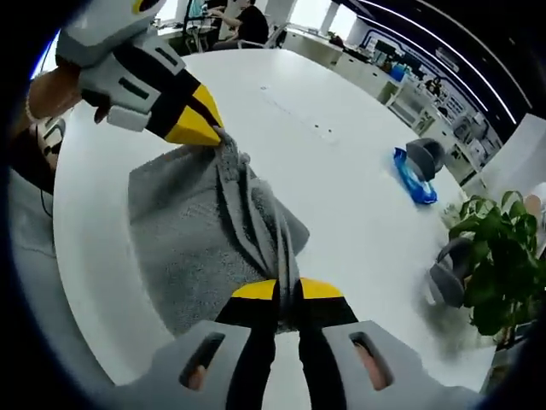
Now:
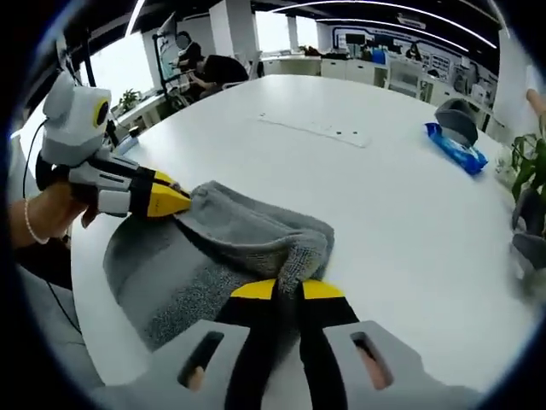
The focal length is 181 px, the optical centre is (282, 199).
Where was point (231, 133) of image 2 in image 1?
[233, 94]
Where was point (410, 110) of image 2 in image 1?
[391, 132]
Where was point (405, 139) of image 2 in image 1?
[371, 152]
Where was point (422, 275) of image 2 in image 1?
[336, 247]
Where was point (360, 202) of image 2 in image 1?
[309, 181]
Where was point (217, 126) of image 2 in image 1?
[223, 83]
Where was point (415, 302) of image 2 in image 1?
[324, 262]
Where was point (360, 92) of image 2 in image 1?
[357, 99]
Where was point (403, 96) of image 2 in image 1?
[394, 118]
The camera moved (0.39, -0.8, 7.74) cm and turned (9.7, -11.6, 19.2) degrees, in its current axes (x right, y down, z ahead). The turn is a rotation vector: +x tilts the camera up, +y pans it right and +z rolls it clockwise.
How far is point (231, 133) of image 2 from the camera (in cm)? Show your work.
Match in image 1: (233, 94)
Lens distortion: too large to triangulate
Estimated depth ≈ 35.5 cm
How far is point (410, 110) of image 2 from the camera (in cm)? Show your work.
Match in image 1: (391, 132)
Lens distortion: too large to triangulate
Estimated depth ≈ 41.4 cm
